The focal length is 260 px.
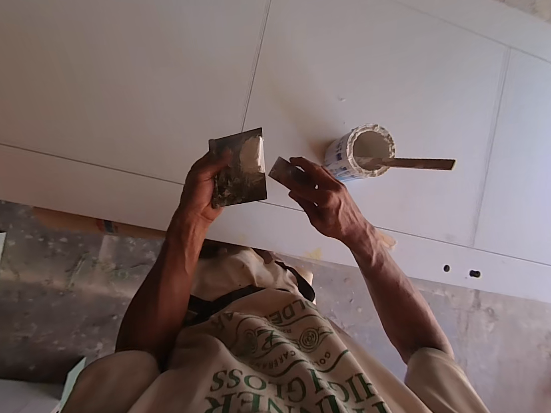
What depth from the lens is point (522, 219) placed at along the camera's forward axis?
3.814 feet

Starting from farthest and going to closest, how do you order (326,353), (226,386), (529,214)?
(529,214) > (326,353) > (226,386)

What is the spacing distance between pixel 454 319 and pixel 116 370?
196.3 cm

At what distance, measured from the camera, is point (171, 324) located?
1.320 ft

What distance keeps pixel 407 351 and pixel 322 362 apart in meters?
0.205

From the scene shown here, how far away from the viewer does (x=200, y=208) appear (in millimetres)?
423

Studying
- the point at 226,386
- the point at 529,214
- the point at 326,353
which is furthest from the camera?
the point at 529,214

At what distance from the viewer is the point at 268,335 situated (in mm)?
330

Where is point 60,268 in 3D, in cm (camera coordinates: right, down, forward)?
(-109.4, 31.4, 131.0)

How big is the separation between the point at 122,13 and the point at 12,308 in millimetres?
1425

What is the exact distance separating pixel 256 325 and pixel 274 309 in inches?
2.64

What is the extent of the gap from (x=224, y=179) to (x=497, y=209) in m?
1.419

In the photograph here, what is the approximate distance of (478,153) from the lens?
73.7cm

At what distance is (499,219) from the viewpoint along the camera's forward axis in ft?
4.094

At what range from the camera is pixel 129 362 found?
1.093 ft

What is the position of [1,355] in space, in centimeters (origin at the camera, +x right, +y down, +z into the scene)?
(-127.2, 69.3, 119.6)

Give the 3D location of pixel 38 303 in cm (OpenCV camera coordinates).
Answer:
(-116.0, 47.6, 126.1)

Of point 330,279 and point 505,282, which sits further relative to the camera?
point 330,279

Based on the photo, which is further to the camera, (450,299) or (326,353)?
(450,299)

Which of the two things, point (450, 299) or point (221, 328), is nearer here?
point (221, 328)

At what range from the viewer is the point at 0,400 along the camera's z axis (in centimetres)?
115.7

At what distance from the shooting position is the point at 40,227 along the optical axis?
4.116ft

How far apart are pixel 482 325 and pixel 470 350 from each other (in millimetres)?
204
